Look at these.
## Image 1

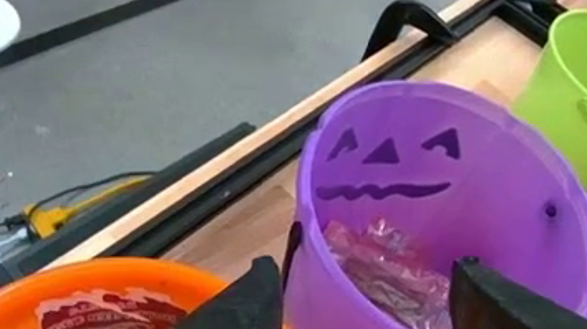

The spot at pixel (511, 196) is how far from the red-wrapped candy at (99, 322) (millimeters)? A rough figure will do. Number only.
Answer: 262
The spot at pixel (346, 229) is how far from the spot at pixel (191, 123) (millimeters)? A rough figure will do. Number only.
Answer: 1220
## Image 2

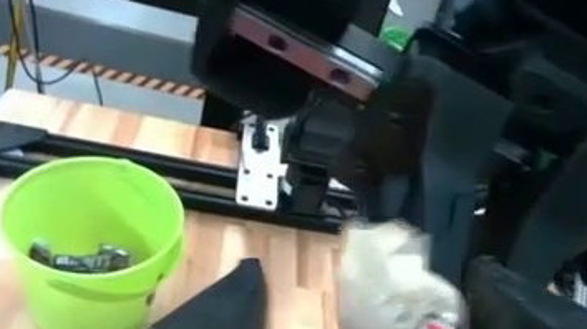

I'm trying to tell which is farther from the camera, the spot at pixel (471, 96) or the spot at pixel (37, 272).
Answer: spot at pixel (37, 272)
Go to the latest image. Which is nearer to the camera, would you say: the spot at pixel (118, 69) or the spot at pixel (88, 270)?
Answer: spot at pixel (88, 270)
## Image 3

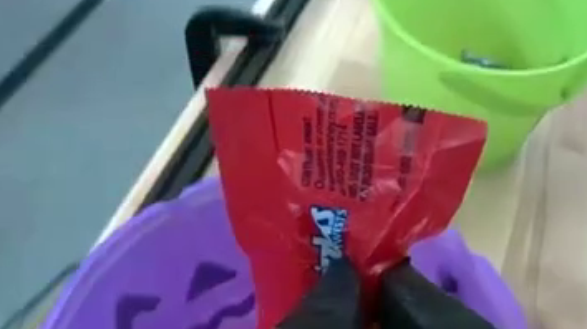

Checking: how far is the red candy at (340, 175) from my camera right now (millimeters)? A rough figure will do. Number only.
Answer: 100
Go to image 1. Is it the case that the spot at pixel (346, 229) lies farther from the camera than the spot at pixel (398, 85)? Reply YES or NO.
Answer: YES.
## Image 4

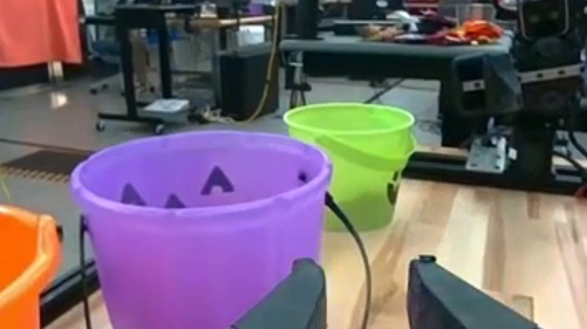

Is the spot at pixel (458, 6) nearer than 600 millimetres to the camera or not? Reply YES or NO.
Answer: NO.
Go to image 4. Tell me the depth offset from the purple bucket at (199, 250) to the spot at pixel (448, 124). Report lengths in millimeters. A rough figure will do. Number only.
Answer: 763
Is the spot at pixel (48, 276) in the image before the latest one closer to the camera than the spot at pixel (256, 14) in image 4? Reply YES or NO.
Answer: YES.
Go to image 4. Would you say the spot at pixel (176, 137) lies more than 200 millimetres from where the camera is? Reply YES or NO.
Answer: YES.
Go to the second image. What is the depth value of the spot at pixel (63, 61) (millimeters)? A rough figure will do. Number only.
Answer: 2442
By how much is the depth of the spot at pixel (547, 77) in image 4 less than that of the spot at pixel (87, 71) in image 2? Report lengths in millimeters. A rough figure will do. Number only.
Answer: 1901
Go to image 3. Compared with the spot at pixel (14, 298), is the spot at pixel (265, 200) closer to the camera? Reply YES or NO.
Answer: YES.
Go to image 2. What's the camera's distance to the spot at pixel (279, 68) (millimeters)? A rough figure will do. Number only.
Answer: 167
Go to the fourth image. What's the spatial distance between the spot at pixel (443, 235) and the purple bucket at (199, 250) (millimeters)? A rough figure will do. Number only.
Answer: 347
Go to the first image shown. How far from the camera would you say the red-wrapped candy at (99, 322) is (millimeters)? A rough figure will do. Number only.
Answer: 242
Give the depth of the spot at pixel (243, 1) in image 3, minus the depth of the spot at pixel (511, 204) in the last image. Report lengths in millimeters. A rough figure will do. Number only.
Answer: 1220
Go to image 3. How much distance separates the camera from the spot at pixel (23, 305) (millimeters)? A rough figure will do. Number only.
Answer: 1235
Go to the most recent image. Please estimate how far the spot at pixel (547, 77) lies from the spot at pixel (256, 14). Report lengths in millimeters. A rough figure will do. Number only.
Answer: 4234
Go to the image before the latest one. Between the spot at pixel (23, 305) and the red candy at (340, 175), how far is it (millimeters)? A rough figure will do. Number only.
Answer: 1333
